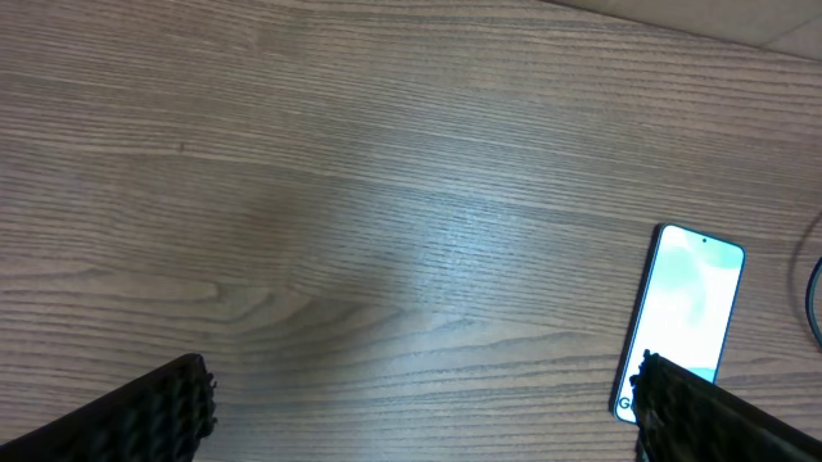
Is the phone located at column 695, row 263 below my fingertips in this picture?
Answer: No.
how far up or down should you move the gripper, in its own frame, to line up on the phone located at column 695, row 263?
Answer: You'd move 9.4 centimeters down.
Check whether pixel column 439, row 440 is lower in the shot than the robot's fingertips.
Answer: Yes.
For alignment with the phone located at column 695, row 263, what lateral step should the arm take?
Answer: My estimate is 22.4 centimeters right.
